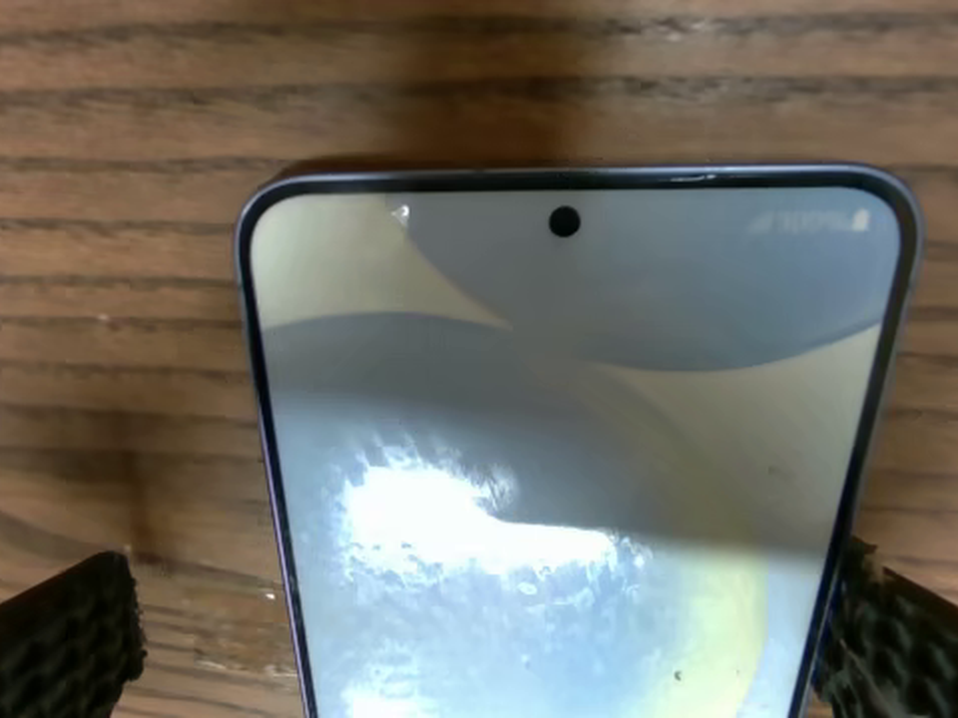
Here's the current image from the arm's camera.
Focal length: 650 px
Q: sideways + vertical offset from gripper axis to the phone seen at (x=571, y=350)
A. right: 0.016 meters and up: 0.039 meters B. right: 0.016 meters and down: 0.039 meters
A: A
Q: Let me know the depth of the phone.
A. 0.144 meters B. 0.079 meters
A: B
